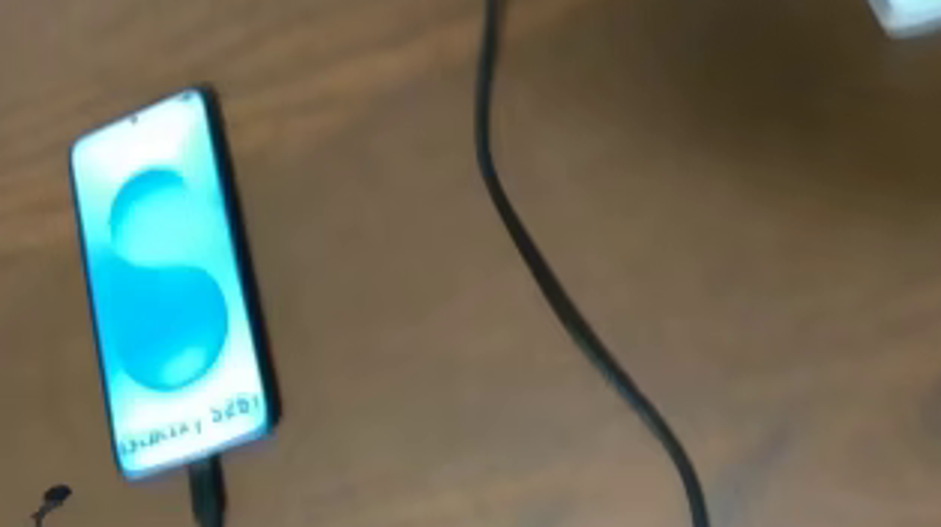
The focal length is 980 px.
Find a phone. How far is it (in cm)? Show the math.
Pixel: (163, 235)
Edges: (134, 116), (202, 456)
Size in the image = sqrt((202 - 134)^2 + (456 - 116)^2) = 347 px
True size ≈ 15.4 cm
Depth = focal length * true size / size in the image = 980 * 15.4 / 347 = 43.5 cm
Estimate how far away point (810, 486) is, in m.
0.332
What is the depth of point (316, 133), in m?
0.417
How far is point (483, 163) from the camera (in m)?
0.392
